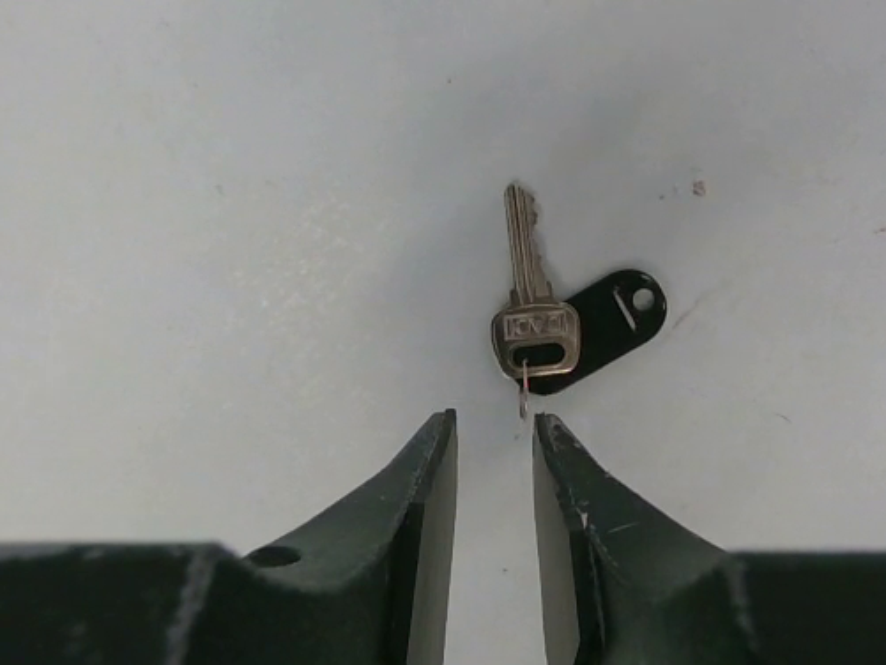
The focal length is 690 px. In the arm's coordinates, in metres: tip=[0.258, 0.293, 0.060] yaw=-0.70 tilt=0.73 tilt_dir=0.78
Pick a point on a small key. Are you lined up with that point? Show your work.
Small key: pixel (536, 335)
Where the gripper would land, going straight down: (481, 382)
Gap right in the picture: about 0.015 m
Gap up in the picture: about 0.014 m
Picture right, in the arm's axes = (cos(yaw), sin(yaw)) = (cos(-0.70), sin(-0.70)) = (0.765, -0.644)
Picture up, in the arm's axes = (-sin(yaw), cos(yaw)) = (0.644, 0.765)
Move = gap right * picture right + gap up * picture up = 0.015 * (0.765, -0.644) + 0.014 * (0.644, 0.765) = (0.020, 0.001) m
Goal = tip + move = (0.258, 0.293) + (0.020, 0.001) = (0.278, 0.294) m
Distance to move = sqrt(0.020^2 + 0.001^2) = 0.02002 m
Lined up (within 0.02 m)? 0.02002 >= 0.02, so no
